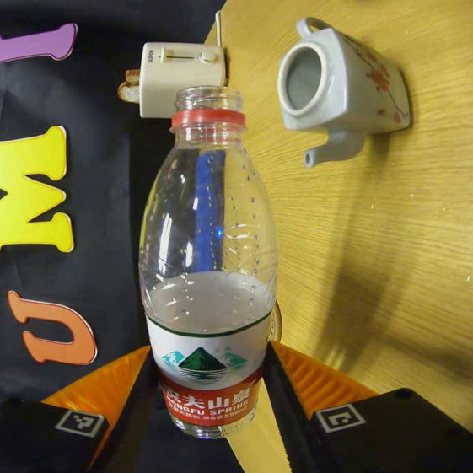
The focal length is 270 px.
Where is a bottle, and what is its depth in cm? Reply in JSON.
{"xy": [208, 238], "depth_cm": 8.8}
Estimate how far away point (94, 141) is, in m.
0.54
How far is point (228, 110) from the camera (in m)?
0.09
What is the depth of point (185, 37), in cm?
51.4
